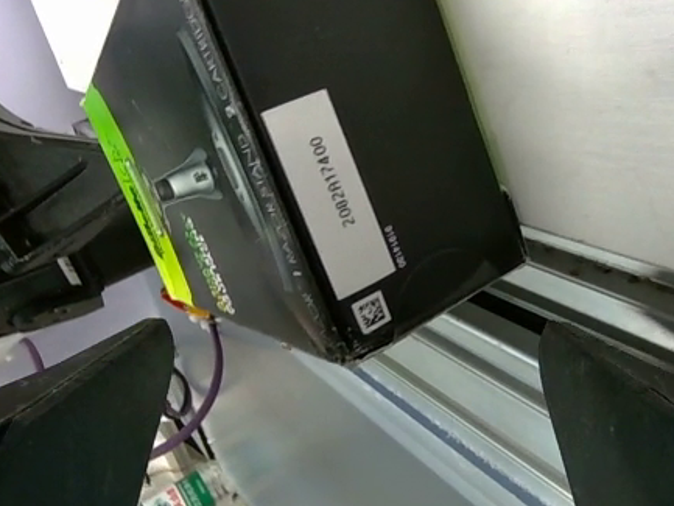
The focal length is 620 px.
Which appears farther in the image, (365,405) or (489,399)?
(365,405)

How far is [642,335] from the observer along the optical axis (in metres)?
0.126

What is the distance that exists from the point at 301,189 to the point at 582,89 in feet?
0.192

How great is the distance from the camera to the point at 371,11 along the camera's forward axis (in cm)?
13.0

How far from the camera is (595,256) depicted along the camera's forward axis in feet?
0.420

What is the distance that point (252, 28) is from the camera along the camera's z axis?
12.3cm

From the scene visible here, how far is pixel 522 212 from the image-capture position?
0.141m

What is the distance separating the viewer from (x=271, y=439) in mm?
521

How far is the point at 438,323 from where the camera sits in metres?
0.200

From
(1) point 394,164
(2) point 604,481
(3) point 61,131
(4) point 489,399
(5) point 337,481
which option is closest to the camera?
(2) point 604,481

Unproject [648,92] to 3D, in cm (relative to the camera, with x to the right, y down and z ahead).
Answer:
(5.3, -2.7, 10.1)

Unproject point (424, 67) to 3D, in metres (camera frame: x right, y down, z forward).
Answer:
(0.019, -0.041, 0.135)

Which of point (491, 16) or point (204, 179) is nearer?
point (491, 16)

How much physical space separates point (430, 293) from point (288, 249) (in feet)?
0.112

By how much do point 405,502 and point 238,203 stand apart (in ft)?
0.686

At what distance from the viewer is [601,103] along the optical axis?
0.110m

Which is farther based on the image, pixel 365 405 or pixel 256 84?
pixel 365 405

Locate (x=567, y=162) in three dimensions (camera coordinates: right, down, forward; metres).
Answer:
(0.047, -0.018, 0.123)

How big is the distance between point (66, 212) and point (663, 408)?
276mm

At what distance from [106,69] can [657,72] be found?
0.170 metres

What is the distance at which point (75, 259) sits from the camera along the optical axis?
0.423m

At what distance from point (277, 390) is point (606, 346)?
0.330 meters

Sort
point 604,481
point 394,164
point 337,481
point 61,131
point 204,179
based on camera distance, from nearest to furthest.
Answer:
point 604,481
point 394,164
point 204,179
point 337,481
point 61,131
